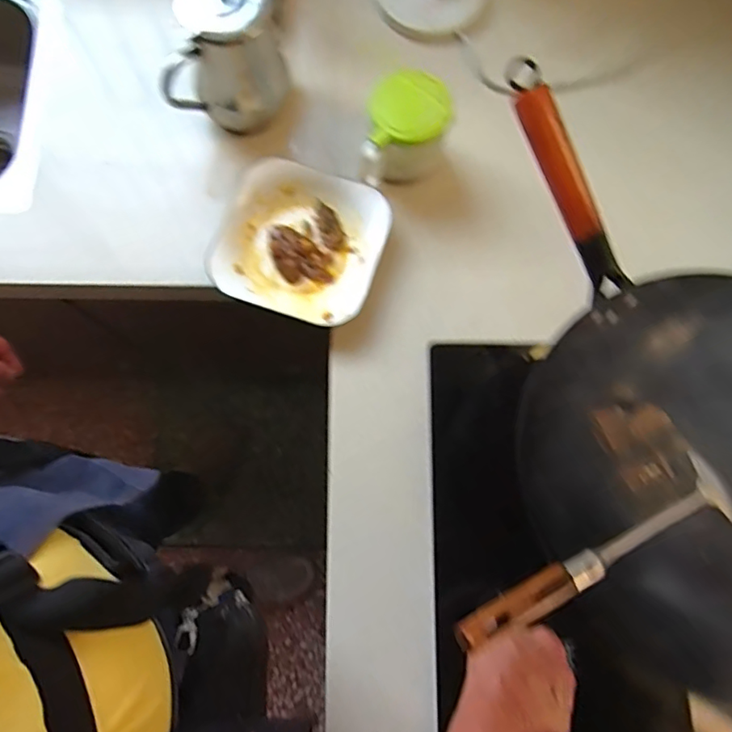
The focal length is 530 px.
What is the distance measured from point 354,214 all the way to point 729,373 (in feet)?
1.408

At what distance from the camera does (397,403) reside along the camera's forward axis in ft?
2.072

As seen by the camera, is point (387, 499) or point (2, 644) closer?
point (2, 644)

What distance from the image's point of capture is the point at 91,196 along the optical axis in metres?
0.689

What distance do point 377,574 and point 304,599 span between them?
807 mm

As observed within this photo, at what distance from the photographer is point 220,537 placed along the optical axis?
132.7cm

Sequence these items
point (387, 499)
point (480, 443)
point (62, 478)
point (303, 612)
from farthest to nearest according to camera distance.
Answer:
point (303, 612)
point (480, 443)
point (387, 499)
point (62, 478)

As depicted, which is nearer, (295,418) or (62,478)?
(62,478)

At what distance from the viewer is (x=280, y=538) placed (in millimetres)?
1330

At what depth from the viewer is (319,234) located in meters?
0.660

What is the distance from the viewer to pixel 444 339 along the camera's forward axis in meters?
0.646

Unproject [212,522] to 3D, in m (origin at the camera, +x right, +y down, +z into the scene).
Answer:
(-0.390, 0.397, 1.331)

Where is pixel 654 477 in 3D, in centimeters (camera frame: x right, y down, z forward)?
(28.2, 10.9, 53.7)

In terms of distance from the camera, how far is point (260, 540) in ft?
4.357

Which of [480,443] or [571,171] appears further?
[480,443]

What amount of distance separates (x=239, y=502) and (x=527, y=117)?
3.722 ft

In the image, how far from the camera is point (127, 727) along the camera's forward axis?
29.6 centimetres

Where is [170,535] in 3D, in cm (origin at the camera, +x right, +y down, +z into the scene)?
(-49.0, 42.4, 130.7)

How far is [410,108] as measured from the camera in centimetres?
60.5

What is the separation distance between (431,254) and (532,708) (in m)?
0.485

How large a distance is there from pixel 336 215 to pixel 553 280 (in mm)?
281

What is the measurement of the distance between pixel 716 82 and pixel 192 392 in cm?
120.5

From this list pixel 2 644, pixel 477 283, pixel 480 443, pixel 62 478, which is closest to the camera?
pixel 2 644
